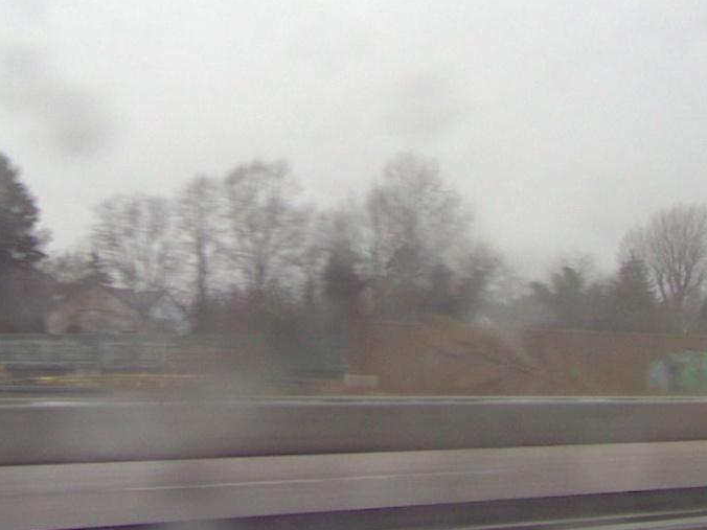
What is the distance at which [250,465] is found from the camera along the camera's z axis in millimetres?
3744

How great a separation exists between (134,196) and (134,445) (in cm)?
7346

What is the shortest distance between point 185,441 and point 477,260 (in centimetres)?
7890

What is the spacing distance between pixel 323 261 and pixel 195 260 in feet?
32.4

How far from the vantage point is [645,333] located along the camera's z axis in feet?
162

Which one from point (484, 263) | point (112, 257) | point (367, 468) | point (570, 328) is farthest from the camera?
point (484, 263)

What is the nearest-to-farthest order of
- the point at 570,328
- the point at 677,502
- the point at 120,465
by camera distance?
the point at 120,465 → the point at 677,502 → the point at 570,328

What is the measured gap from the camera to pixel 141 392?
3494mm

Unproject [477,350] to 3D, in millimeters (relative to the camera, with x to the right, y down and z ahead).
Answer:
(5053, 3495, 44442)

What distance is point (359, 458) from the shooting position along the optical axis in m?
3.90

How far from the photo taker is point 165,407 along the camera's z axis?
11.1ft

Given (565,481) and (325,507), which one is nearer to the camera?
(325,507)

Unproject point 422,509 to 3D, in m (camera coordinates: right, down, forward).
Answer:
(0.31, 1.09, 4.82)

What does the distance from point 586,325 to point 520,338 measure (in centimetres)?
360

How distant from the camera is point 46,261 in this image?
7170 cm

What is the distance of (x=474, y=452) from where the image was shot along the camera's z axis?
4.19m

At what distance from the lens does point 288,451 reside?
145 inches

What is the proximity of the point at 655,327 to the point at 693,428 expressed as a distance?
46701 millimetres

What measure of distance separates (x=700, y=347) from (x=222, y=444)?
51.2 meters

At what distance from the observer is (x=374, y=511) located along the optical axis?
454 centimetres

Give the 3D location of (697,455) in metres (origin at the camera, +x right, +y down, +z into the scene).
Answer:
(1.69, 0.92, 5.42)

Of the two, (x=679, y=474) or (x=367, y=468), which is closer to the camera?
(x=367, y=468)

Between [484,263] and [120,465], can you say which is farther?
[484,263]
